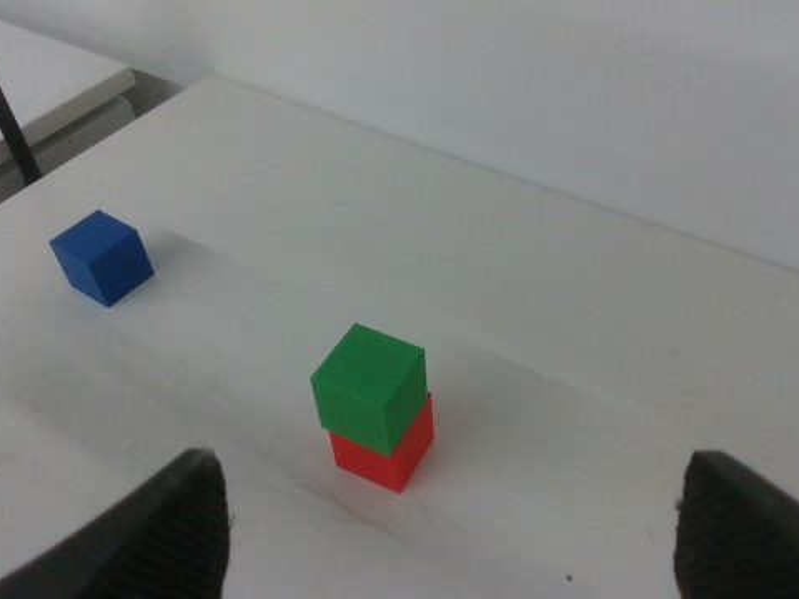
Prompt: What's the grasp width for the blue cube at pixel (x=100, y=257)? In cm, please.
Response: around 7.4 cm

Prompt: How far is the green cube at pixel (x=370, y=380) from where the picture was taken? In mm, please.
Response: around 443 mm

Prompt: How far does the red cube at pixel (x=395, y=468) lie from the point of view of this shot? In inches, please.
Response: around 19.0 in

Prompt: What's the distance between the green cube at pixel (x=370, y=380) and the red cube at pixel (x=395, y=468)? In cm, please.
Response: around 7.4 cm

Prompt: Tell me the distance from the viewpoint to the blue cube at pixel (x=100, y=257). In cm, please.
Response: around 59.0 cm

